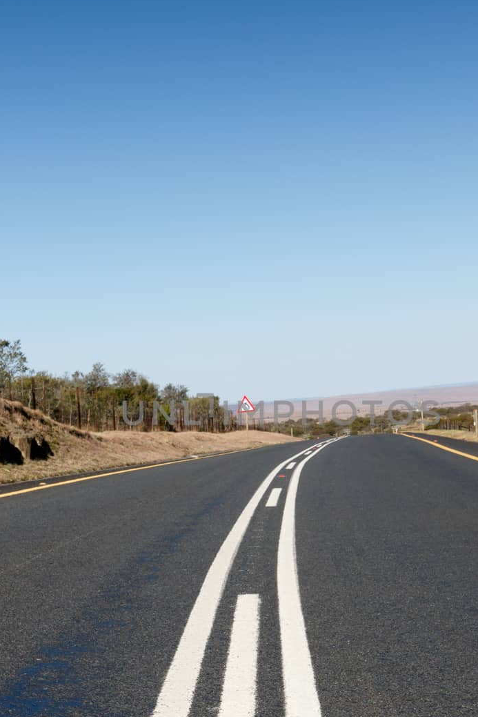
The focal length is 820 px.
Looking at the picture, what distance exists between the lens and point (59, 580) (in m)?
6.52

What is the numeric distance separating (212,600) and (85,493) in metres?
8.12

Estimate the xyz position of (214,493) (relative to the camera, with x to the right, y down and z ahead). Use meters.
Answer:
(-0.41, 2.25, 13.51)

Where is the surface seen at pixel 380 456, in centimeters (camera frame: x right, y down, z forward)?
(407, 284, 2321)

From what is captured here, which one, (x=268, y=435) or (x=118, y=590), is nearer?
(x=118, y=590)

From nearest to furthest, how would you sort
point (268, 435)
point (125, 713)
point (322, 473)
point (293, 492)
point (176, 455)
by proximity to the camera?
point (125, 713), point (293, 492), point (322, 473), point (176, 455), point (268, 435)

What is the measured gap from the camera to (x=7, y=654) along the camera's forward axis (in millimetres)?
4604

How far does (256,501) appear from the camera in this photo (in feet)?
40.1

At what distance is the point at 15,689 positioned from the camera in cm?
401

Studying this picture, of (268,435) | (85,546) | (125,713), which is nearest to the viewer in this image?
(125,713)

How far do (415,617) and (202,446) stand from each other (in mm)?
39668

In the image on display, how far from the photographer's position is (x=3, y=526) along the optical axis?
9.54m

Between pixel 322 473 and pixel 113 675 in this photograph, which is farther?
pixel 322 473

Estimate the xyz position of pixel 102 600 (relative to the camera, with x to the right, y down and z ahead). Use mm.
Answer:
(-986, 1748, 5850)

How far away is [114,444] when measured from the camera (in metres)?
34.0

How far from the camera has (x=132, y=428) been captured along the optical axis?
5017 centimetres

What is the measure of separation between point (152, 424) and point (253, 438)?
7.74 metres

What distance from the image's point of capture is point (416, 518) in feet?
31.7

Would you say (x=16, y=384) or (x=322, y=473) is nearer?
(x=322, y=473)

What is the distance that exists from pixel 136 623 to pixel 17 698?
1.39 metres

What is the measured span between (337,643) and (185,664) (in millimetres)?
940

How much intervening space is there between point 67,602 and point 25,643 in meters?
1.00

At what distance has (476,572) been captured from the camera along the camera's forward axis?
21.3 feet
